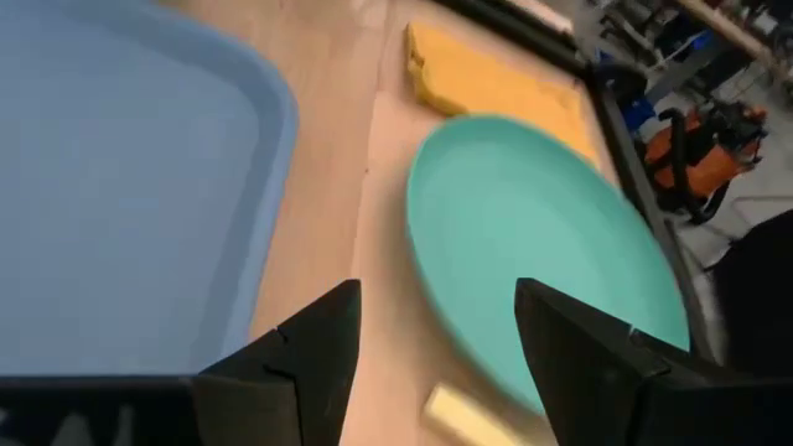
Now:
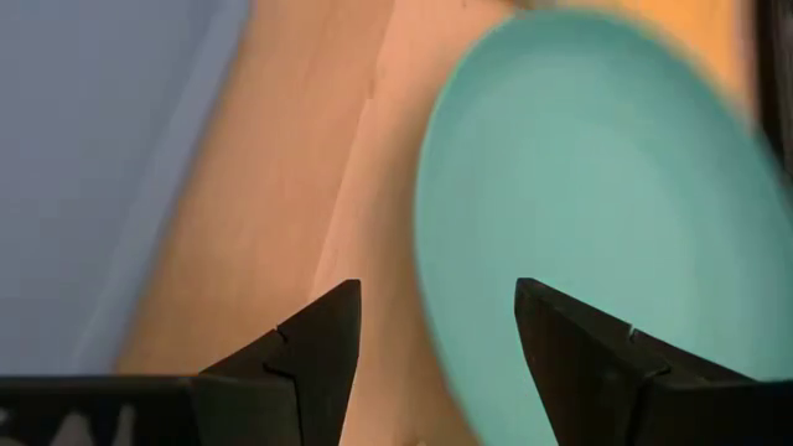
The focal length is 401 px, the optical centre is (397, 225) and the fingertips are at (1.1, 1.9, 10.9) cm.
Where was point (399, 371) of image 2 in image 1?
[411, 346]
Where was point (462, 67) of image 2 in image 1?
[422, 151]
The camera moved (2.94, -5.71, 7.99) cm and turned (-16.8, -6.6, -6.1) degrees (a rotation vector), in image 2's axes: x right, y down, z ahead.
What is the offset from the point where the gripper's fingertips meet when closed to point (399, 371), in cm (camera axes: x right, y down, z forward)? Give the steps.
Match in image 1: (411, 346)
Lens distortion: small
Without the rotation = (411, 346) rotated by (16.8, 6.6, 6.1) degrees = (450, 229)
Disparity in y = 229 - 371 = -142 px
Pixels from centre = 229 - 225 = 4 px
Depth = (focal length × move down - pixels from centre × move ahead) / disparity = (401 × (-5.71) - 4 × 7.99) / (-142) = (-2289.71 - 31.96) / (-142) = -2321.67 / (-142) = 16.3 cm
Right of the camera = (x - centre x) × depth / focal length = (399 - 397) × 16.3 / 401 = 0.1 cm
Down from the camera = (y - centre y) × depth / focal length = (371 - 225) × 16.3 / 401 = 5.9 cm
Offset = (right, down, depth) - fingertips = (0.1, 5.9, 16.3) - (1.1, 1.9, 10.9) = (-1.0, 4.0, 5.4) cm
Between the fingers? no
